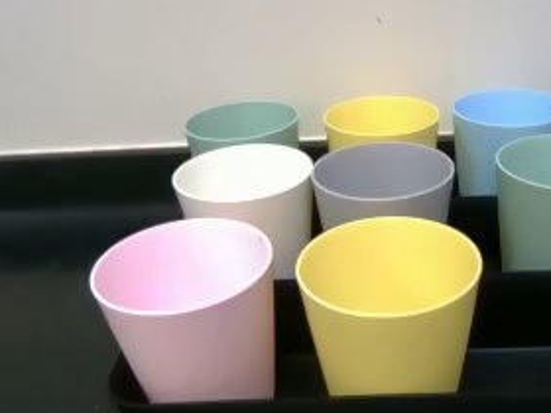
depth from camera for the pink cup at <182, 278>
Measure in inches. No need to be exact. Roughly 11 inches.
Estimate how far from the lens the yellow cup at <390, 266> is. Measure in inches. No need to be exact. The camera is 11 inches from the yellow cup at <390, 266>.
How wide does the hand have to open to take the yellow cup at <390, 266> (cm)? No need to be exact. 6 centimetres, roughly.
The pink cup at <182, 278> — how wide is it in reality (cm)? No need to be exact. About 7 centimetres.
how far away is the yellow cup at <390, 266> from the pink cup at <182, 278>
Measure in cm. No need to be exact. Somewhere around 9 centimetres.
